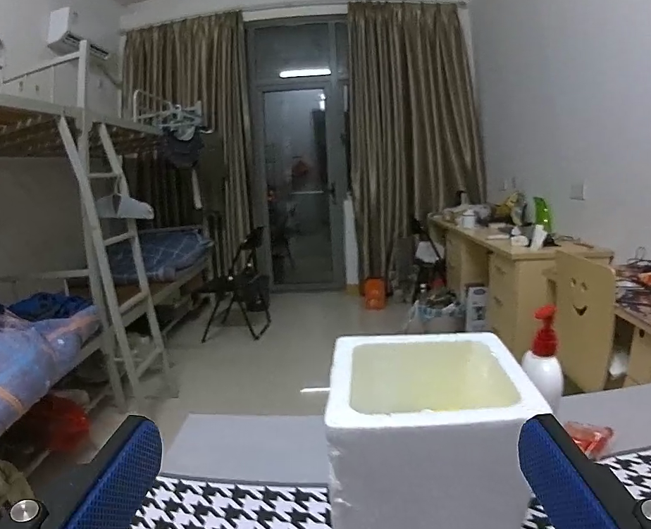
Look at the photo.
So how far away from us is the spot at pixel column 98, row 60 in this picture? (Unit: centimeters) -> 325.4 cm
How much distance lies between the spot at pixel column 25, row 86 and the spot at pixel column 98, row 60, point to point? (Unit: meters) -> 1.099 m
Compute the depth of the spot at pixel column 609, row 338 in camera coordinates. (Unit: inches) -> 40.4 in
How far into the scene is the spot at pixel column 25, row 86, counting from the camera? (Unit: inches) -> 91.8 in
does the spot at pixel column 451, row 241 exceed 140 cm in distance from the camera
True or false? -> true
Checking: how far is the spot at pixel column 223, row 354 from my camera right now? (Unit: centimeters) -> 273.2 cm
